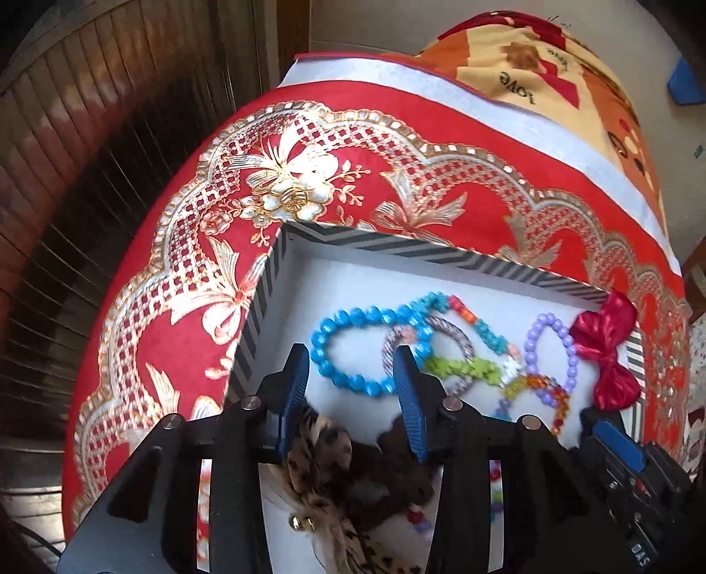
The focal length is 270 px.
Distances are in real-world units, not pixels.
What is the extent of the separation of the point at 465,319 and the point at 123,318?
0.807 feet

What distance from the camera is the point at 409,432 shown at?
0.08m

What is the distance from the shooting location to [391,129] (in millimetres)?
205

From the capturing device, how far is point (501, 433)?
0.220 ft

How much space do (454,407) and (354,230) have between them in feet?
0.35

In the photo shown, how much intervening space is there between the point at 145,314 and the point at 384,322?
0.542 ft

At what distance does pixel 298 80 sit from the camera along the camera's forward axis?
0.23 meters

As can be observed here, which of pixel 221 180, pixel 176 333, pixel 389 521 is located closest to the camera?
pixel 389 521

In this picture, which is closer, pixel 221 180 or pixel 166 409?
pixel 166 409

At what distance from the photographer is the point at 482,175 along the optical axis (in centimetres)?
19.9

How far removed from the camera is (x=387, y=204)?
202 millimetres

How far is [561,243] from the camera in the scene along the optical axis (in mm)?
194

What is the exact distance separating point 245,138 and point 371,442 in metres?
0.26

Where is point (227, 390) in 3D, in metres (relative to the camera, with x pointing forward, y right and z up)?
(0.107, -0.055, -0.045)

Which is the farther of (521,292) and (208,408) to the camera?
(521,292)

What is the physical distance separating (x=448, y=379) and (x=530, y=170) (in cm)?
20.9

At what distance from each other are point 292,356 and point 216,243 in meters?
0.12

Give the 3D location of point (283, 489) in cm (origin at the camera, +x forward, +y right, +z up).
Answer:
(10.2, -3.1, -9.5)

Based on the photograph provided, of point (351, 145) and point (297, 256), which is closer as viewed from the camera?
point (297, 256)

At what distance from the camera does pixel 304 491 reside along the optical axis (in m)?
0.10

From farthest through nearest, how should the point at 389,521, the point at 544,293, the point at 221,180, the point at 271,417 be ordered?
the point at 221,180
the point at 544,293
the point at 389,521
the point at 271,417

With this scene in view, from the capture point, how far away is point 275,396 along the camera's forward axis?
3.31 inches

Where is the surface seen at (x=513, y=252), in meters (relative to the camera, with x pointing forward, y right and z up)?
(0.199, 0.138, 0.031)
